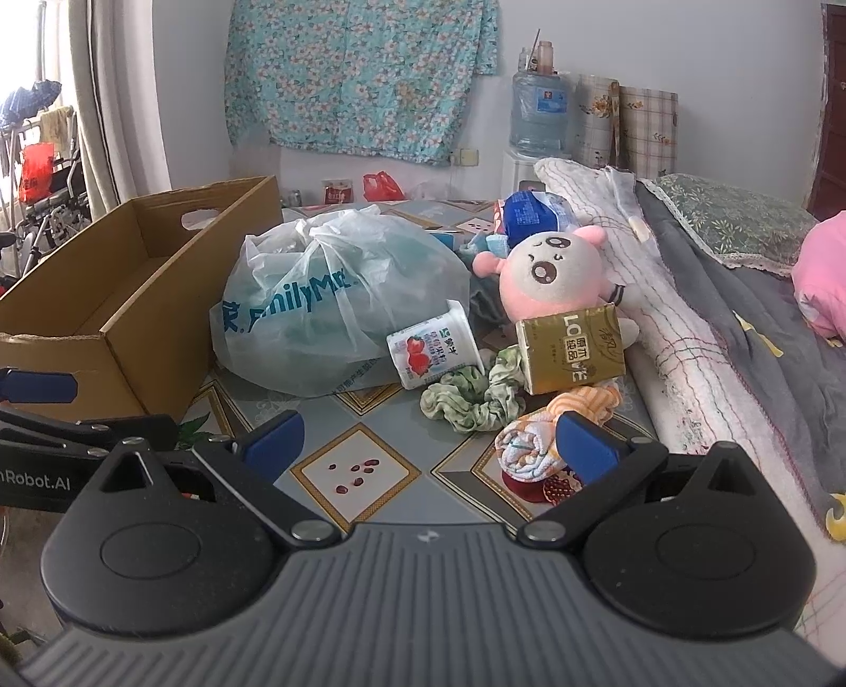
[request] With y pointing up, when moving the mouse from the pink plush toy to the green scrunchie, is the vertical offset negative or positive? Return JSON.
[reply] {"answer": "negative"}
[request] Which side edge, right or left, would the empty cardboard box at pixel (x=122, y=317) leave the frame through if it took the longest horizontal path out? Return JSON.
[reply] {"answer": "right"}
[request] If this photo were rotated 180 degrees, would the pink plush toy end up right of centre? Return JSON.
[reply] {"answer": "no"}
